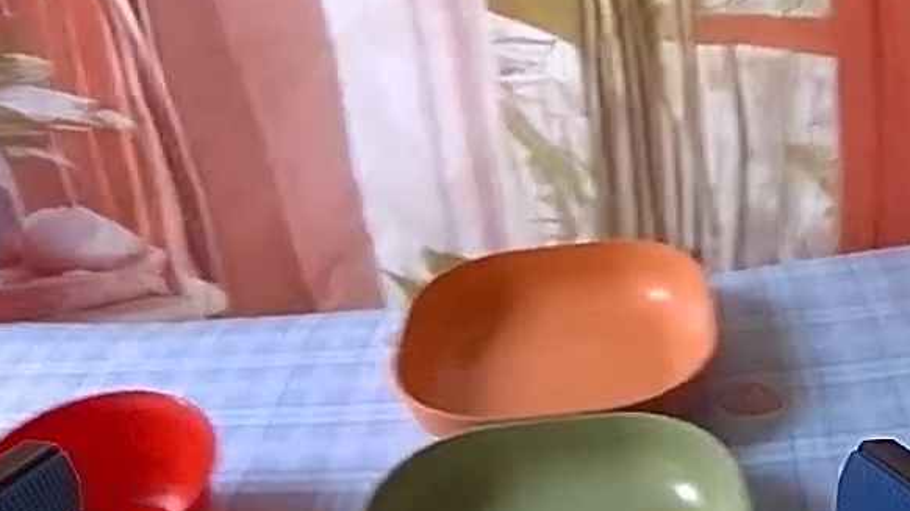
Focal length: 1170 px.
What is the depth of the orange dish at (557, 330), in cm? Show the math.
Real span ≈ 15.4 cm
Edges: (393, 354), (717, 308)
Apparent span = √((717 - 393)² + (354 - 308)²) = 327 px
Distance from the camera = focal length · real span / apparent span = 1170 · 15.4 / 327 = 55.1 cm
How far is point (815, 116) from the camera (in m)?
0.63
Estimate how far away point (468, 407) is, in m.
0.55
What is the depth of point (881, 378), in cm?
50.7
